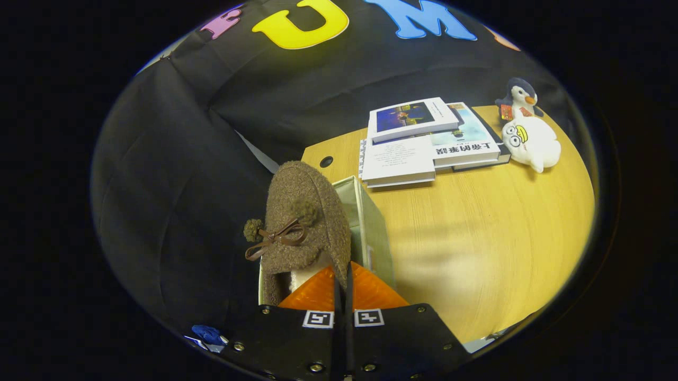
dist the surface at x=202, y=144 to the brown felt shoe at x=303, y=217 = 83 cm
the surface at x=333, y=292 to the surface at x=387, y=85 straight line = 73 cm
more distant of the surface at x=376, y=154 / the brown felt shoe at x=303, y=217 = The surface at x=376, y=154
